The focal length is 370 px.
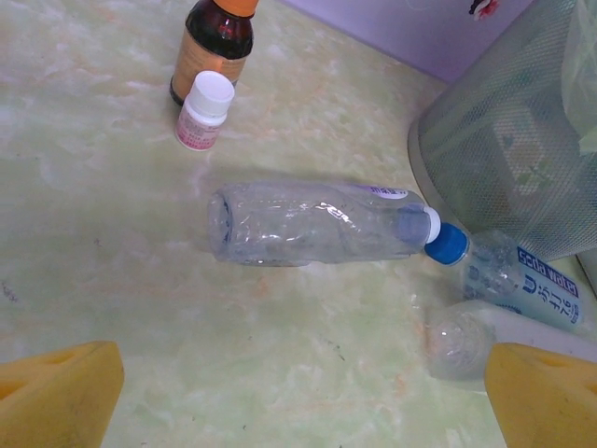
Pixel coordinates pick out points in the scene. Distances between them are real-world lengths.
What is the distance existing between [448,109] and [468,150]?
0.179 ft

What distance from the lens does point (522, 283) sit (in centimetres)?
29.2

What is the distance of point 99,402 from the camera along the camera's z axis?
0.276ft

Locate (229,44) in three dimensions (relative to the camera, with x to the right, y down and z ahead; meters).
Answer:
(-0.043, -0.110, 0.225)

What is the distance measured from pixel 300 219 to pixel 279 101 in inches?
6.18

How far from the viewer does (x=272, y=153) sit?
297 millimetres

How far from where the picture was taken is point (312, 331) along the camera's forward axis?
0.799ft

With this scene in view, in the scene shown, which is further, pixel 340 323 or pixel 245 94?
pixel 245 94

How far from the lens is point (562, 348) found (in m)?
0.274

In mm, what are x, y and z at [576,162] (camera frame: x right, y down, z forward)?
(205, -45, 268)

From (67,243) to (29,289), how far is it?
2.9cm

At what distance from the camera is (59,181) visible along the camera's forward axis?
206mm

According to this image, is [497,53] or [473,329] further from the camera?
[497,53]

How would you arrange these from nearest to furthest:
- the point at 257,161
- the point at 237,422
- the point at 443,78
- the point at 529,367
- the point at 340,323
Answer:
the point at 529,367
the point at 237,422
the point at 340,323
the point at 257,161
the point at 443,78

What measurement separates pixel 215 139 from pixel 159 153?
0.046m

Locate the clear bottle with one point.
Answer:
(308,224)

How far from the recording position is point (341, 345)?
25.0cm

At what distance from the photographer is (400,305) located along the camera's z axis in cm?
29.2
